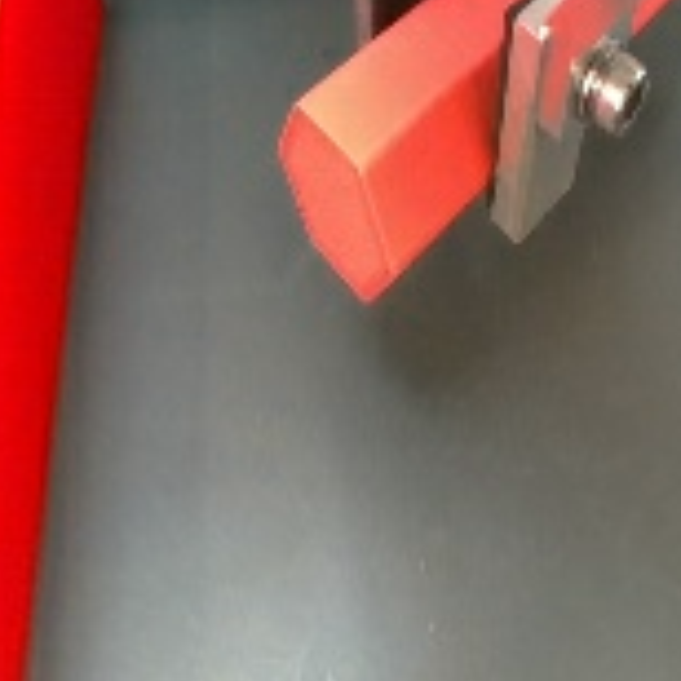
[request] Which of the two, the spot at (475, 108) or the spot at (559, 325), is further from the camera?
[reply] spot at (559, 325)
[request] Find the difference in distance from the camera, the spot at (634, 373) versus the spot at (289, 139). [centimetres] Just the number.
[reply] 2.7
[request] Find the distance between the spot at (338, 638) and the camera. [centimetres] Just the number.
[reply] 14.6
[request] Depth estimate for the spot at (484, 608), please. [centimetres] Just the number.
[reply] 14.6
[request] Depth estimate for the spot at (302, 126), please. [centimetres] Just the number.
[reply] 13.1
